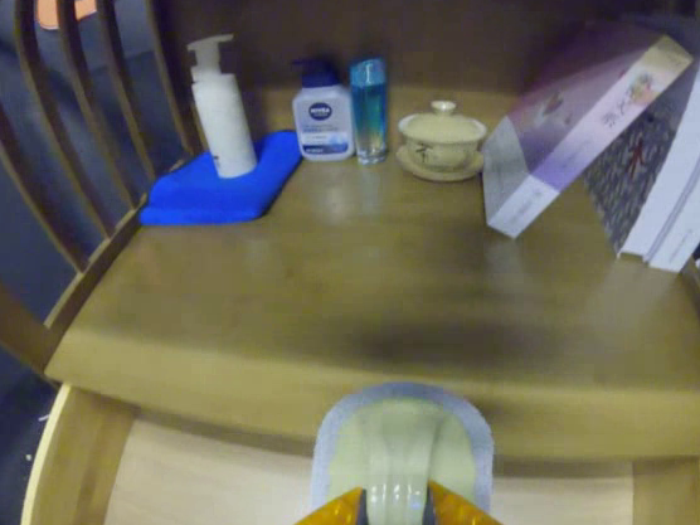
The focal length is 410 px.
How far is the surface at (470, 277) away from the surface at (338, 248) (cm)? 10.9 centimeters.
How far into the scene is the surface at (64, 200), counting from the camera (cm)? 29.0 centimeters.
What is the distance between the camera and the surface at (219, 134) (cm)? 38.6 centimeters.
what is the distance from camera to the surface at (209, 132) minus the distance to the surface at (470, 277)
(Unit: cm) 9.1 centimeters.
nearer the camera? the surface at (113, 343) or the surface at (146, 215) The surface at (113, 343).
